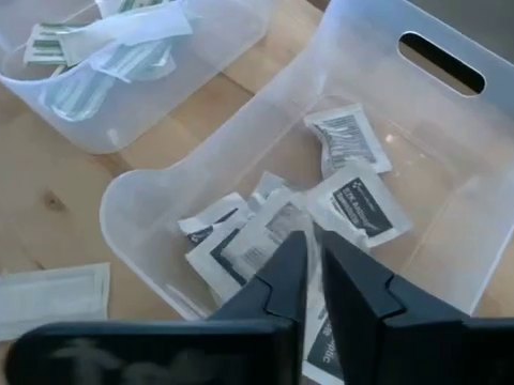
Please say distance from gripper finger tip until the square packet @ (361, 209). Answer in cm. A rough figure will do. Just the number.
10
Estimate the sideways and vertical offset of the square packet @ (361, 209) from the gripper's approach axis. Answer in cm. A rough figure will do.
right by 3, down by 3
